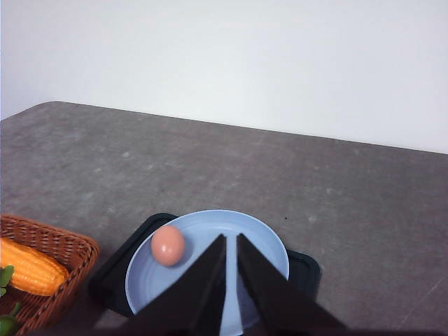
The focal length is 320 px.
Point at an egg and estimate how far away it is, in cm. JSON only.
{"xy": [169, 245], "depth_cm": 40.9}
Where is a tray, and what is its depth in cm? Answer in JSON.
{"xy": [113, 276], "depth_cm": 41.8}
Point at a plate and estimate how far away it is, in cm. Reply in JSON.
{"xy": [262, 241], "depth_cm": 43.6}
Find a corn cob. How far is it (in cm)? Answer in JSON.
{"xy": [31, 267], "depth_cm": 36.8}
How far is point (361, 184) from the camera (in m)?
0.578
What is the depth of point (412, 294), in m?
0.389
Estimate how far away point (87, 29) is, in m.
0.797
